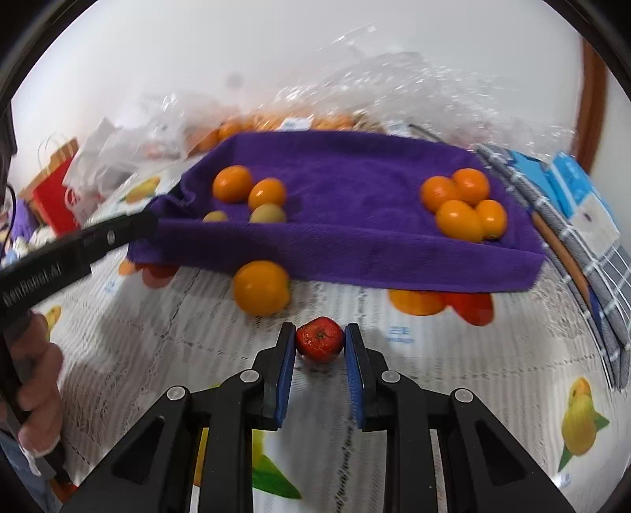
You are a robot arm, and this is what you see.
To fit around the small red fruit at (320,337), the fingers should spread 23 mm.
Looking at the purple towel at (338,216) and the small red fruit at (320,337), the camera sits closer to the small red fruit.
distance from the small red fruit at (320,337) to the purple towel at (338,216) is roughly 119 mm
